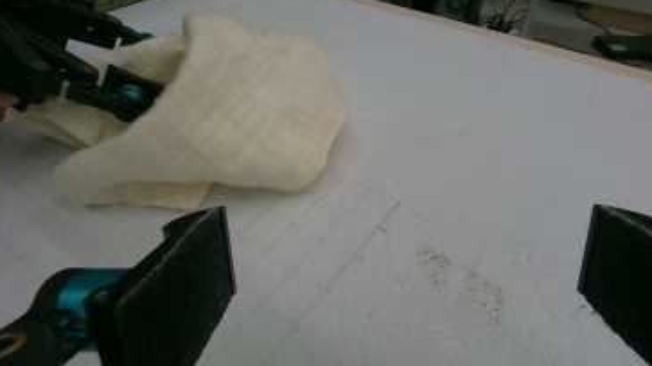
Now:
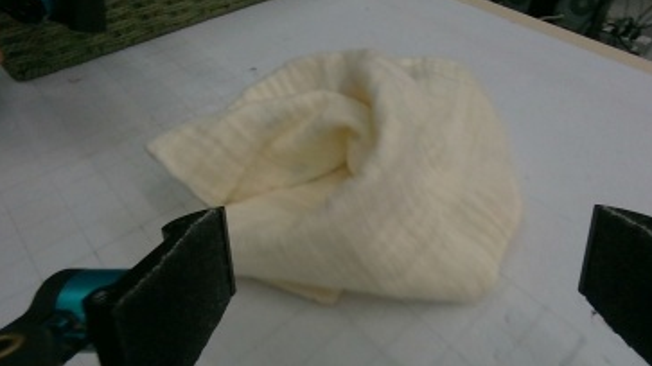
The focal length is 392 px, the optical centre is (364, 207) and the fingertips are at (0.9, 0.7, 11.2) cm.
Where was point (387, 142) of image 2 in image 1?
[195, 50]
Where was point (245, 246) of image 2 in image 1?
[96, 151]
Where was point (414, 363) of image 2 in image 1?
[264, 238]
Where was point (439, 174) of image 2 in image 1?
[268, 89]
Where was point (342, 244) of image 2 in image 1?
[172, 132]
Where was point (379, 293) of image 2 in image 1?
[226, 181]
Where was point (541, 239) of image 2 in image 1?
[371, 146]
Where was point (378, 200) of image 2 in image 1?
[196, 94]
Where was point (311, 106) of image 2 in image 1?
[154, 47]
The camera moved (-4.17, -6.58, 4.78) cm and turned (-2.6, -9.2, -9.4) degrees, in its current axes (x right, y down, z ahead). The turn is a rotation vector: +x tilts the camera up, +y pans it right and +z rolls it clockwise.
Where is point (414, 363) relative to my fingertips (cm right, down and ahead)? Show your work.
Match in image 1: (264, 238)
Lens distortion: small
Corrected for the turn = (264, 238) rotated by (2.6, 9.2, 9.4) degrees = (327, 208)
Disparity in y = 208 - 363 = -155 px
Pixels from centre = 208 - 207 = 1 px
Depth = (focal length * move down - pixels from centre * move ahead) / disparity = (392 * (-6.58) - 1 * 4.78) / (-155) = (-2579.36 - 4.78) / (-155) = -2584.14 / (-155) = 16.7 cm
Right of the camera = (x - centre x) * depth / focal length = (414 - 364) * 16.7 / 392 = 2.1 cm
Down from the camera = (y - centre y) * depth / focal length = (363 - 207) * 16.7 / 392 = 6.6 cm
Offset = (right, down, depth) - fingertips = (2.1, 6.6, 16.7) - (0.9, 0.7, 11.2) = (1.2, 5.9, 5.5) cm
Would the fingertips close on that exact spot? no
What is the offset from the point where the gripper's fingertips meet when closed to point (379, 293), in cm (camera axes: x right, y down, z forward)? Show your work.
Match in image 1: (226, 181)
Lens distortion: small
Corrected for the turn = (226, 181) rotated by (2.6, 9.2, 9.4) degrees = (300, 148)
Disparity in y = 148 - 293 = -145 px
Pixels from centre = 148 - 207 = -59 px
Depth = (focal length * move down - pixels from centre * move ahead) / disparity = (392 * (-6.58) - (-59) * 4.78) / (-145) = (-2579.36 - (-282.02)) / (-145) = -2297.34 / (-145) = 15.8 cm
Right of the camera = (x - centre x) * depth / focal length = (379 - 364) * 15.8 / 392 = 0.6 cm
Down from the camera = (y - centre y) * depth / focal length = (293 - 207) * 15.8 / 392 = 3.5 cm
Offset = (right, down, depth) - fingertips = (0.6, 3.5, 15.8) - (0.9, 0.7, 11.2) = (-0.3, 2.8, 4.6) cm
Would the fingertips close on that exact spot? no
